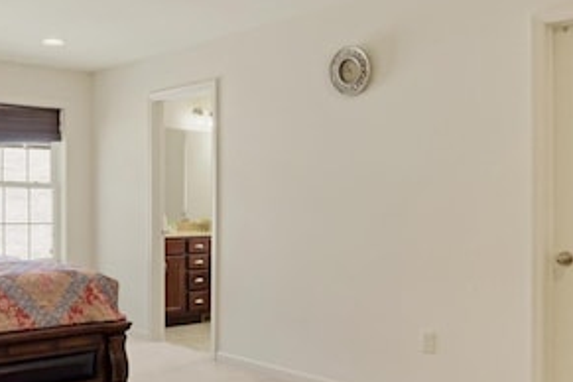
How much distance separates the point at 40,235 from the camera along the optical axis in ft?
20.6

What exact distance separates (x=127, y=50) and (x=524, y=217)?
3372 millimetres

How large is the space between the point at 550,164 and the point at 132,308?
373 cm

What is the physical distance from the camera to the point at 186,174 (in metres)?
7.31

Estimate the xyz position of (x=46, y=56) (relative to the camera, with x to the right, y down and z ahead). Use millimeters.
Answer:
(-2041, -1152, 5739)

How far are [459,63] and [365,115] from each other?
2.11 feet

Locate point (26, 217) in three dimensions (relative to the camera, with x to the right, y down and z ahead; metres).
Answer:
(-2.38, 0.24, 6.15)

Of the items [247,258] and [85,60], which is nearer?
[247,258]

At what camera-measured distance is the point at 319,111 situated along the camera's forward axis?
458cm

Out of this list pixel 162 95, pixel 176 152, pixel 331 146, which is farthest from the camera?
pixel 176 152

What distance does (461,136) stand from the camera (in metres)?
3.91

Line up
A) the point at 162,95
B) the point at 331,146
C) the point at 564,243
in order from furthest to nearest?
the point at 162,95
the point at 331,146
the point at 564,243

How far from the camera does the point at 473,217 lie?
386cm

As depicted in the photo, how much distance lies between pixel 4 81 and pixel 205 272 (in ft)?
8.66

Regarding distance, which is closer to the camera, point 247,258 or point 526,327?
point 526,327

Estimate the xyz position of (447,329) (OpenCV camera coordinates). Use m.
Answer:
(0.83, 0.74, 3.94)

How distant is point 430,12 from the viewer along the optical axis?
13.3 feet

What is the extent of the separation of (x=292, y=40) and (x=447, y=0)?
112 centimetres

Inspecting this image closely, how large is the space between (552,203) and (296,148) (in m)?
1.63

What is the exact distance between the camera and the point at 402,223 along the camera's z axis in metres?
4.14

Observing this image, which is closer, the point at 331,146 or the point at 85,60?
the point at 331,146

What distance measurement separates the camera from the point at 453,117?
12.9ft

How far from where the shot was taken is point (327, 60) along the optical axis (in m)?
4.54
